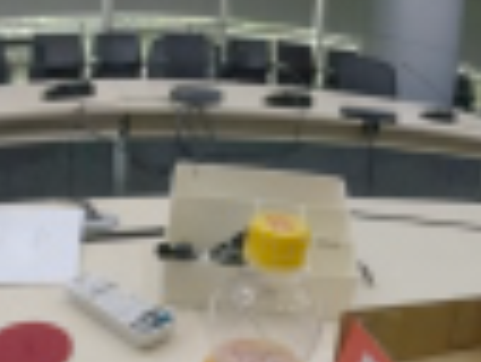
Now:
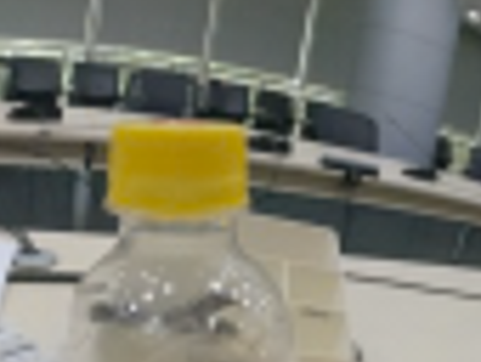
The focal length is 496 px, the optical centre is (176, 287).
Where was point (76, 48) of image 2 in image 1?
[94, 19]
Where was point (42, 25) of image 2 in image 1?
[58, 1]
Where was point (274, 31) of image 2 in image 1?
out of view
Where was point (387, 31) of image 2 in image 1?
out of view
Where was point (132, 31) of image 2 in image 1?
out of view
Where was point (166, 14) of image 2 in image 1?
out of view
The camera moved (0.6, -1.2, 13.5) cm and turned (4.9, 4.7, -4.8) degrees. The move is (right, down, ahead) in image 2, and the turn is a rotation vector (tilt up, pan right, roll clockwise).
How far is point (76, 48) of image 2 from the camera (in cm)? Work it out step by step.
Match in image 1: (94, 19)
Lens distortion: too large to triangulate
Depth ≈ 474.1 cm
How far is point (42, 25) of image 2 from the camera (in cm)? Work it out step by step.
Match in image 1: (58, 1)
Lens distortion: too large to triangulate
Depth ≈ 448.3 cm
